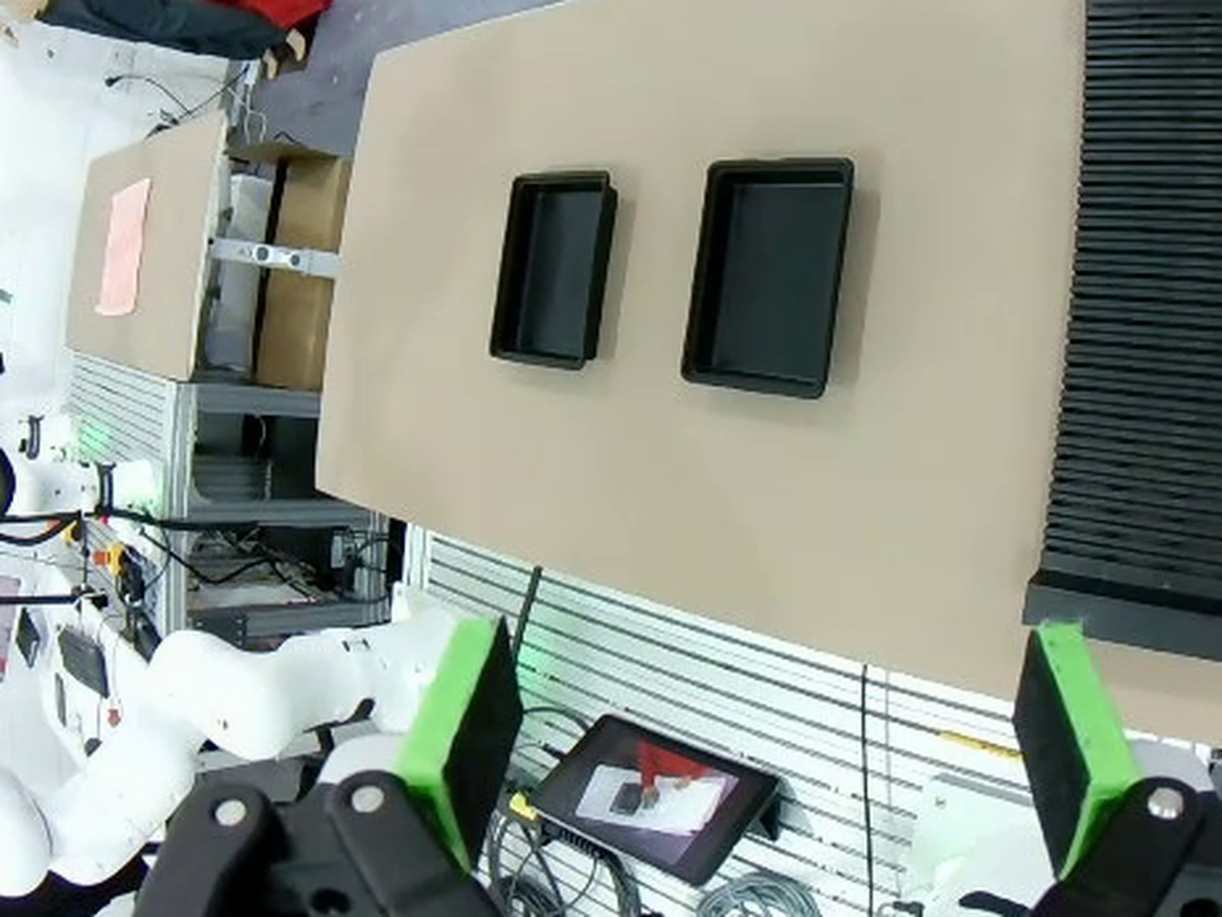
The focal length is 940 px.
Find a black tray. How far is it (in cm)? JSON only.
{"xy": [773, 214], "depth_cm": 78.7}
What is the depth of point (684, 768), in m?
0.933
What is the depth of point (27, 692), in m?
2.391
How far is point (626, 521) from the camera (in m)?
0.858
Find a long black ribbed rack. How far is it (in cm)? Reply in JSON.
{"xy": [1194, 356], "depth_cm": 57.0}
